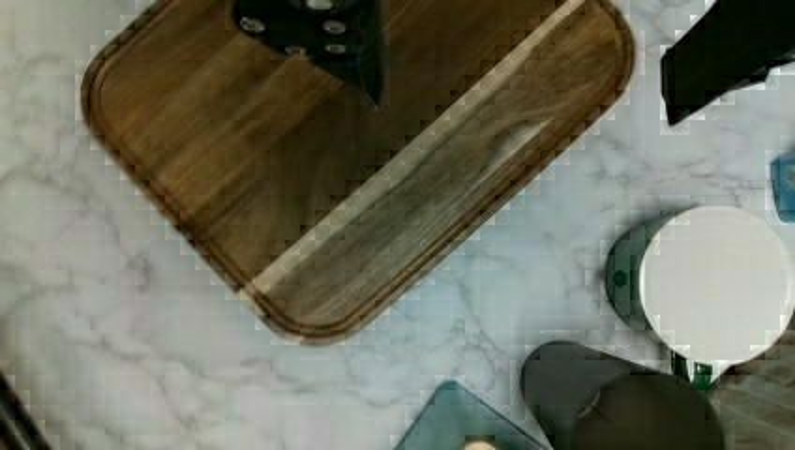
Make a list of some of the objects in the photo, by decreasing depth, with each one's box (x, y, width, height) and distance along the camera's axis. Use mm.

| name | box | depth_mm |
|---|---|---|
| wooden cutting board | [82, 0, 550, 343] | 474 |
| green mug | [606, 214, 108, 178] | 447 |
| white round lid | [639, 206, 156, 158] | 409 |
| black cup | [521, 341, 203, 109] | 330 |

